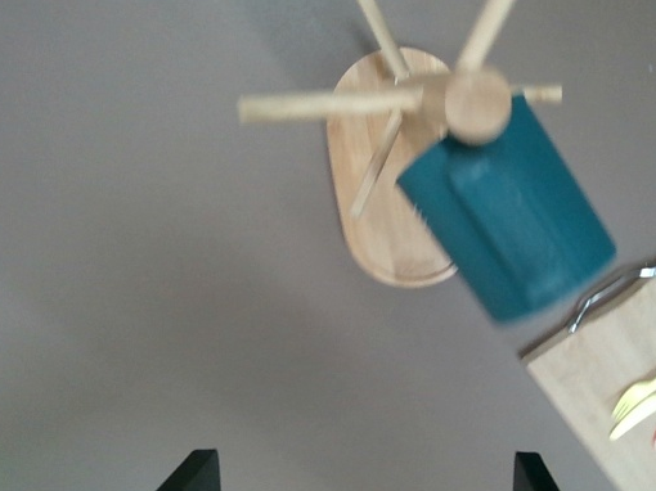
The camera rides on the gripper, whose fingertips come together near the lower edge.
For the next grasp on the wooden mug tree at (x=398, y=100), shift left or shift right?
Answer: Should be right.
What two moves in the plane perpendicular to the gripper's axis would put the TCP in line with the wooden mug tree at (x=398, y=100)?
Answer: Shift 1.0 centimetres right and 14.1 centimetres up.
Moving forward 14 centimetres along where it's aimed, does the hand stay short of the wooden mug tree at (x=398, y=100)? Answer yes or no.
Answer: No.
